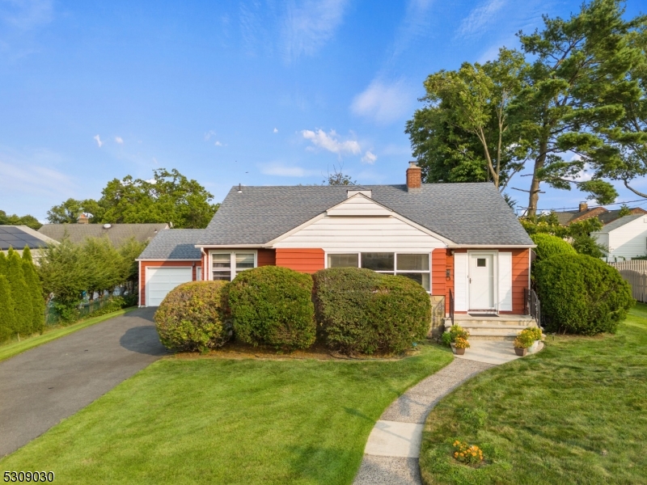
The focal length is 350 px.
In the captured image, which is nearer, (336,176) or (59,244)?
(59,244)

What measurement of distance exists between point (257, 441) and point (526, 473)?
10.5ft

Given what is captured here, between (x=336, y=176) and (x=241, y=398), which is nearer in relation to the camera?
(x=241, y=398)

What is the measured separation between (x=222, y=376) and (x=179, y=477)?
364 cm

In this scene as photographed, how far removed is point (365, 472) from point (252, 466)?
1.32 m

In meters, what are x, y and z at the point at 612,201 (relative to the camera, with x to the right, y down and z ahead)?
(17.53, -2.48, 21.38)

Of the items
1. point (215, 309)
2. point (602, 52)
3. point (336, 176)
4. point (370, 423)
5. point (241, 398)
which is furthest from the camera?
point (336, 176)

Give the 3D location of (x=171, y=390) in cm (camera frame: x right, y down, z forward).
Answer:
(-293, 283, 677)

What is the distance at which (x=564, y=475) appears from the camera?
3.82m

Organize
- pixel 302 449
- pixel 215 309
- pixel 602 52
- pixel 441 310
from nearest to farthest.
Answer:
1. pixel 302 449
2. pixel 215 309
3. pixel 441 310
4. pixel 602 52

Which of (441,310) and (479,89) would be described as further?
(479,89)

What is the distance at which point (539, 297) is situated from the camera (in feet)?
37.1

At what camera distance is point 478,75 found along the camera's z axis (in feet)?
74.9

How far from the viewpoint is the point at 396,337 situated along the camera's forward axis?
8.71 meters

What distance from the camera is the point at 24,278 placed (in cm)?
1293

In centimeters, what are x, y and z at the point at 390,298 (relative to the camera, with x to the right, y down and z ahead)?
(165, 139, 870)

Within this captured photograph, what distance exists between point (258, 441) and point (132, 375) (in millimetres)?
4568

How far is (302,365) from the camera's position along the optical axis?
8188mm

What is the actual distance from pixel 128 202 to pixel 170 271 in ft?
113

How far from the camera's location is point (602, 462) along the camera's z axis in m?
4.05

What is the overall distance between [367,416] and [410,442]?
88 centimetres

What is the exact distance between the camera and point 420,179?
50.9 feet

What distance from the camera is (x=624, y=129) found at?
2556 centimetres
